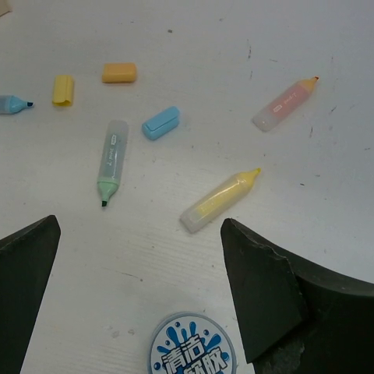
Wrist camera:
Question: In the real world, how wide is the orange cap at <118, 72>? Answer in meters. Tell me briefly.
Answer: Approximately 0.024 m.

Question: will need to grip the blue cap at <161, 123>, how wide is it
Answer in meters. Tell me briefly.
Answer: Something like 0.024 m.

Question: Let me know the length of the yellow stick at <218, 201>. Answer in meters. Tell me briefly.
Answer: That's around 0.107 m.

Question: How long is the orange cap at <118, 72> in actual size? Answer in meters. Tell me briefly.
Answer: Around 0.042 m long.

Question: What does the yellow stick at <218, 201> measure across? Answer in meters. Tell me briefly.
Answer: About 0.025 m.

